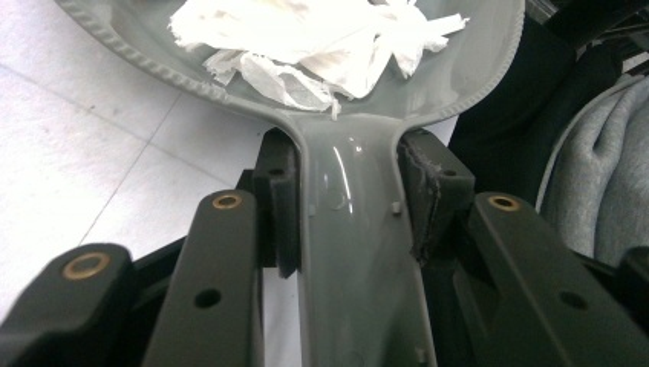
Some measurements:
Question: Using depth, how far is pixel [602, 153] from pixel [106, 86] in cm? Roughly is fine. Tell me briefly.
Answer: About 28 cm.

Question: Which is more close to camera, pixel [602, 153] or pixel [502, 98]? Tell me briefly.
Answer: pixel [602, 153]

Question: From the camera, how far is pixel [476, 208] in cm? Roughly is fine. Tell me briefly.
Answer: 8 cm from the camera.

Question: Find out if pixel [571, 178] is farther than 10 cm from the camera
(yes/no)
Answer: Yes

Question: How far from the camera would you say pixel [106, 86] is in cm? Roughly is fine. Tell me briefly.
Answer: Maybe 11 cm.

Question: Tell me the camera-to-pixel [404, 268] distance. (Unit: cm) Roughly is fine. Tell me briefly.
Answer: I'd estimate 9 cm.

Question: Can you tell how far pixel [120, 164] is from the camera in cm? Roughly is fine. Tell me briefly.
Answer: I'd say 11 cm.

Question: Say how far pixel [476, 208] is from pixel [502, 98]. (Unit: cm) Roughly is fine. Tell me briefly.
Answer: approx 26 cm

